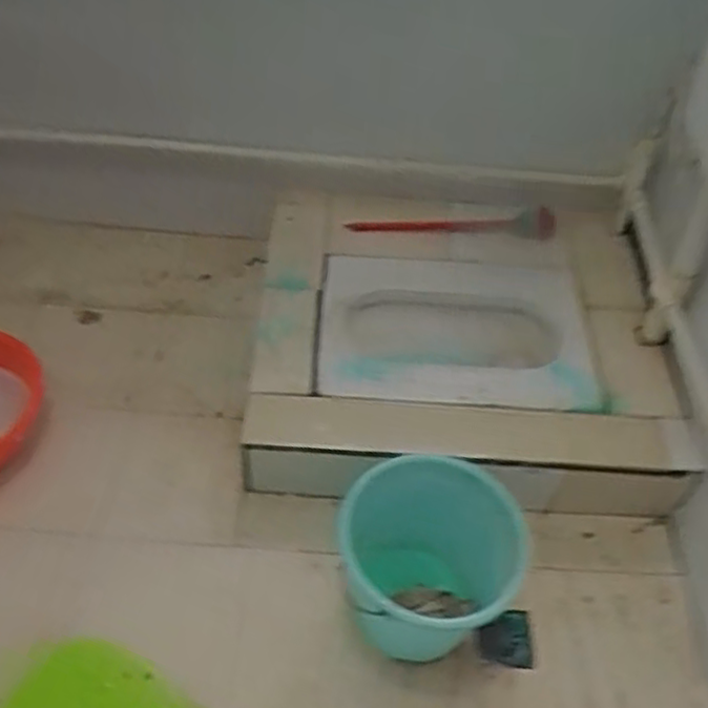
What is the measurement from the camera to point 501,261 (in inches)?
64.95

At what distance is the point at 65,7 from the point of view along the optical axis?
1.508m

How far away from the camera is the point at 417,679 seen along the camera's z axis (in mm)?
1256

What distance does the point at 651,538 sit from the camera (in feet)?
4.693

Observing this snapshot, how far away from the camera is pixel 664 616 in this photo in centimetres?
134.0

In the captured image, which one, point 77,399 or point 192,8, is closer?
point 192,8

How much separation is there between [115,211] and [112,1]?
597mm

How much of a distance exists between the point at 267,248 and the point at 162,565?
85.8 centimetres

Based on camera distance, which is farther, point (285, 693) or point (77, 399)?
point (77, 399)

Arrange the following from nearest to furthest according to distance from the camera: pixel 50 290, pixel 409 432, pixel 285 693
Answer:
pixel 285 693, pixel 409 432, pixel 50 290

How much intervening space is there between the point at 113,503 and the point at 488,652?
769 mm

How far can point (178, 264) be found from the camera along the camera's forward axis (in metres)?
1.896

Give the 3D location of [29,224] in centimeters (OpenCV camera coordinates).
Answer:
(-83.0, -33.2, 186.4)

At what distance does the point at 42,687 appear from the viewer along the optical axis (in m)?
0.941

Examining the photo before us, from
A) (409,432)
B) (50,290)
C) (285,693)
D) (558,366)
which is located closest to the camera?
(285,693)

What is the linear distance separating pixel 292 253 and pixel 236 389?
406 millimetres

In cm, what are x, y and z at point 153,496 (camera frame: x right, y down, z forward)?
(-40.5, 28.8, 147.2)

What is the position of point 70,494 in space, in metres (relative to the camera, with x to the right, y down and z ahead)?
(-0.567, 0.281, 1.456)

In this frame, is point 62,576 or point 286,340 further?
point 286,340

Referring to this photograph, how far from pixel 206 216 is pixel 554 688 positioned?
1349 millimetres

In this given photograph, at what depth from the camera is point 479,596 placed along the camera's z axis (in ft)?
4.365

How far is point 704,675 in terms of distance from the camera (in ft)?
4.085

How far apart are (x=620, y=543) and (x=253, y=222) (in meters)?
1.136
